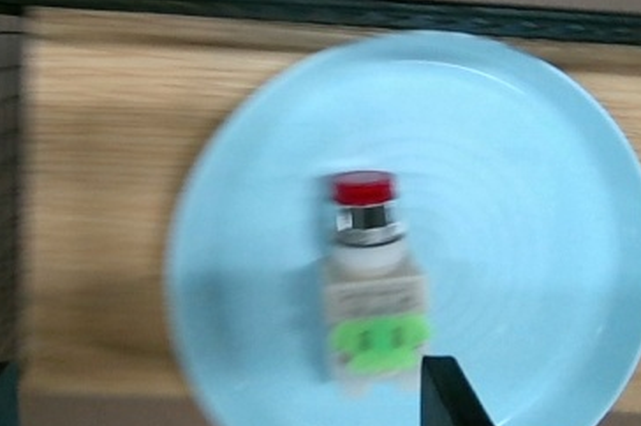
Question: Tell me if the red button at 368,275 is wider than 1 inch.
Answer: Yes.

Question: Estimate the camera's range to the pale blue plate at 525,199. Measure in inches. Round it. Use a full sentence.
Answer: In camera coordinates, the pale blue plate at 525,199 has a depth of 11 inches.

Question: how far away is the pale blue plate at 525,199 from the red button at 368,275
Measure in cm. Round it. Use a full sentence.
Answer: Taking depth into account, the red button at 368,275 and the pale blue plate at 525,199 are 7 centimeters apart.

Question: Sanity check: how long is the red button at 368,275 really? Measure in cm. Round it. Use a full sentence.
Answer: The estimate for the length of the red button at 368,275 is 8 centimeters.

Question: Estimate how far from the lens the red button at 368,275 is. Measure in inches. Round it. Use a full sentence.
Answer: Looking through the camera, the red button at 368,275 is about 10 inches away.

